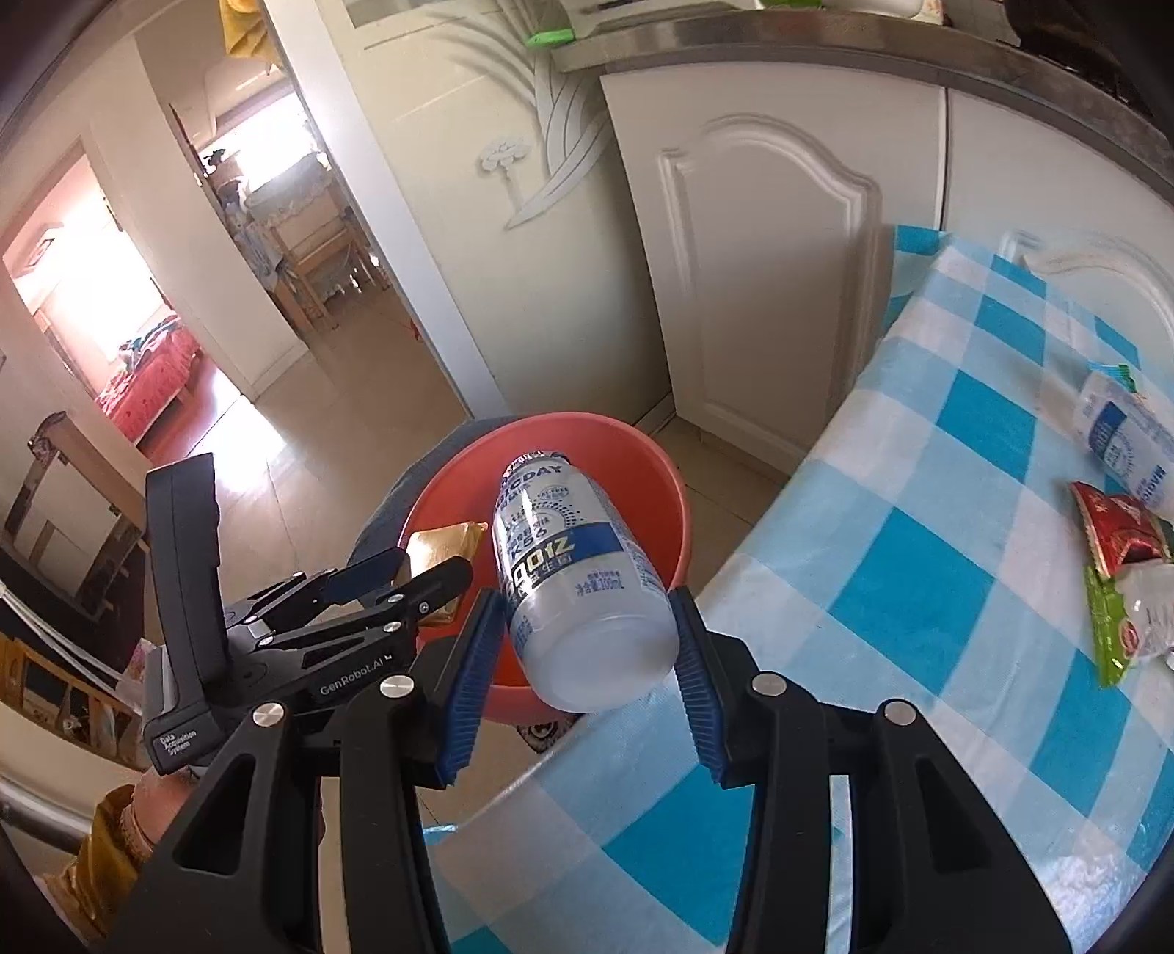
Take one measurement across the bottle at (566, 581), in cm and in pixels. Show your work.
Real span ~ 3.6 cm
Edges: (508, 601), (646, 555)
Span in the image = sqrt((646 - 508)**2 + (601 - 555)**2) = 145 px
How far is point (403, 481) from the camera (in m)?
0.39
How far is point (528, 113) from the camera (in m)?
0.44
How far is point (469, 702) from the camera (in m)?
0.08
